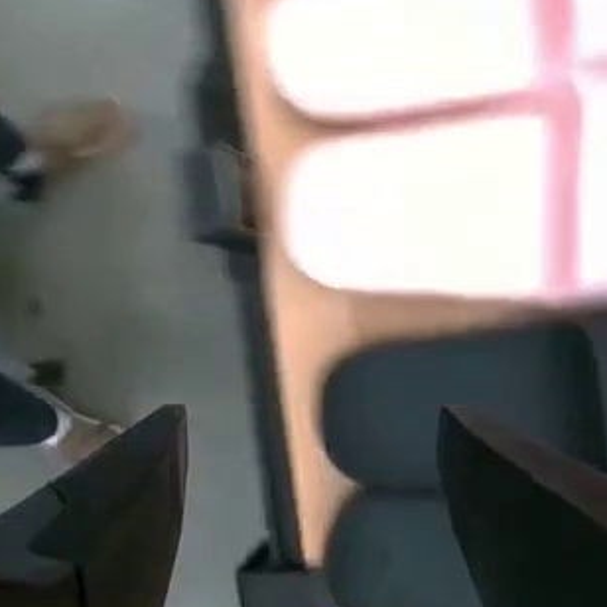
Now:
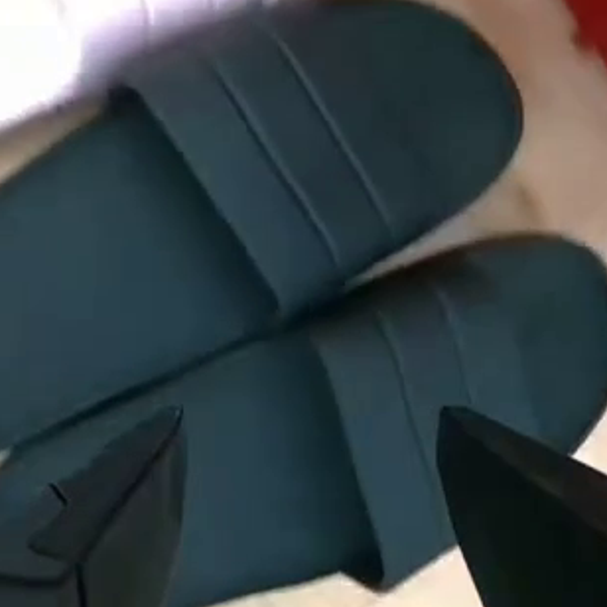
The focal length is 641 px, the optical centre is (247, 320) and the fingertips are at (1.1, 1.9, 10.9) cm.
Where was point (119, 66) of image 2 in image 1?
[580, 305]
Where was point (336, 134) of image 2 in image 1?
out of view
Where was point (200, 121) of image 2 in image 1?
out of view
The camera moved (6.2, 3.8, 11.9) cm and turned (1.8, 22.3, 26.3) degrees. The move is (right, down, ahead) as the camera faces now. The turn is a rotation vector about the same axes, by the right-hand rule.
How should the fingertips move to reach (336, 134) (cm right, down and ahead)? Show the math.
In image 1: out of view, so can't triangulate
Depth ~ 19.6 cm
Right of the camera = (x - centre x) * depth / focal length = (336 - 247) * 19.6 / 641 = 2.7 cm
Down from the camera = (y - centre y) * depth / focal length = (134 - 320) * 19.6 / 641 = -5.7 cm
From the fingertips = (right, down, depth) - fingertips = (2.7, -5.7, 19.6) - (1.1, 1.9, 10.9) = (1.6, -7.6, 8.7) cm
If I closed now, would that point be between the fingertips? no
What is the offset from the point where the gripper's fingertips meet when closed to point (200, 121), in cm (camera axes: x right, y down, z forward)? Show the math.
In image 1: out of view, so can't triangulate
Depth ~ 18.7 cm
Right of the camera = (x - centre x) * depth / focal length = (200 - 247) * 18.7 / 641 = -1.4 cm
Down from the camera = (y - centre y) * depth / focal length = (121 - 320) * 18.7 / 641 = -5.8 cm
From the fingertips = (right, down, depth) - fingertips = (-1.4, -5.8, 18.7) - (1.1, 1.9, 10.9) = (-2.5, -7.7, 7.8) cm
If I closed now, would that point be between the fingertips? no
